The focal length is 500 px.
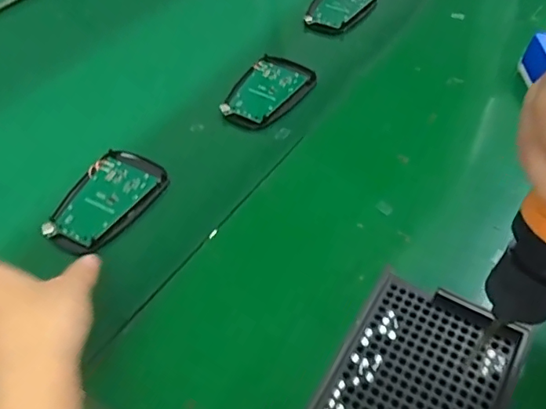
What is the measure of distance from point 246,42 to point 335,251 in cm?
69.9

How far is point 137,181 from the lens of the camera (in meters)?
0.40

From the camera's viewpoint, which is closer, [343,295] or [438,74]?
[343,295]

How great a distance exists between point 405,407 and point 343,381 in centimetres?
3.6

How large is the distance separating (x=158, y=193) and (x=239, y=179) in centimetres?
63.6

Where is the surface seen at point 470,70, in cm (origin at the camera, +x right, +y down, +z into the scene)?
(19.4, -13.1, 48.4)

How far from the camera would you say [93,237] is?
0.37m

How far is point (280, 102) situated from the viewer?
45.9 centimetres

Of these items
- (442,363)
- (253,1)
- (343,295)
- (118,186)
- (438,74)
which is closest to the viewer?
(442,363)

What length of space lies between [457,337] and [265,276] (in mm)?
141

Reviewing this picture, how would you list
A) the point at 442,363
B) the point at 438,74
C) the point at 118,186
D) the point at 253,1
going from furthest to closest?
the point at 253,1 > the point at 438,74 > the point at 118,186 > the point at 442,363

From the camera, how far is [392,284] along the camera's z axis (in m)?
0.32

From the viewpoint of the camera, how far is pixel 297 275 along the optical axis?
0.37 metres

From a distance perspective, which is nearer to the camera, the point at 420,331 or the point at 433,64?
the point at 420,331

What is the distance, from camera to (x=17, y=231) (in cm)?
77.0

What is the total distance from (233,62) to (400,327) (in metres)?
0.78

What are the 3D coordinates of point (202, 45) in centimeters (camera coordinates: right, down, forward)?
(-13.3, -30.2, 94.1)

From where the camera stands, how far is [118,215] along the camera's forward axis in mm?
384

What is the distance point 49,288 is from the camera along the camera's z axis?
267 millimetres

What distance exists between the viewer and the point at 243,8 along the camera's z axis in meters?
0.93

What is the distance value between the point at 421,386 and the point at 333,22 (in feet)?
1.28

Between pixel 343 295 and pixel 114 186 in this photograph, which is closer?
pixel 343 295

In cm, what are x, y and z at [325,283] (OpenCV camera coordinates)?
(3.8, 5.8, 36.4)
